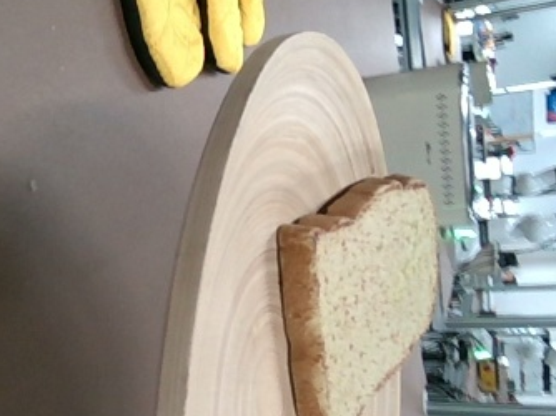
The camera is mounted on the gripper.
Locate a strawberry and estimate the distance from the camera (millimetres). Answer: I'd need a view that shows the strawberry, and this one doesn't.
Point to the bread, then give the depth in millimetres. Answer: (362, 298), 266 mm
